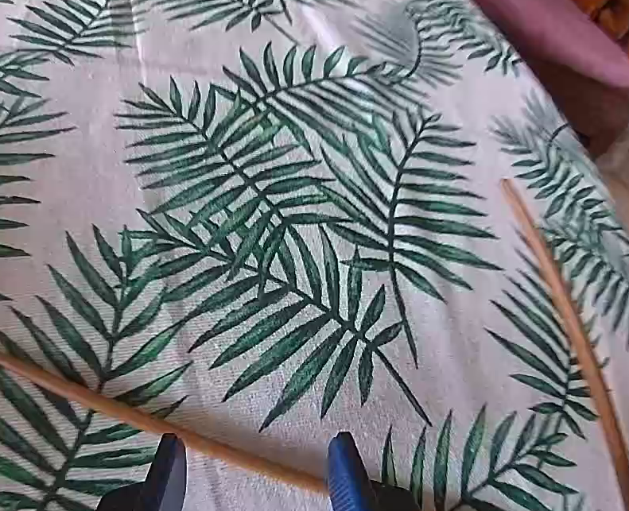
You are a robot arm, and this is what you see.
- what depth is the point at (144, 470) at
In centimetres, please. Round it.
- 13 cm
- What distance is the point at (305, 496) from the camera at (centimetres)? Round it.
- 14 cm
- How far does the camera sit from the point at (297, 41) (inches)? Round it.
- 10 in
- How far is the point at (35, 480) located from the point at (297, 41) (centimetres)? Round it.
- 25 cm
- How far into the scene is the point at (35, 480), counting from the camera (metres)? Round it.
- 0.11 m
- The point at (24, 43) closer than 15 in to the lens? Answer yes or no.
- yes
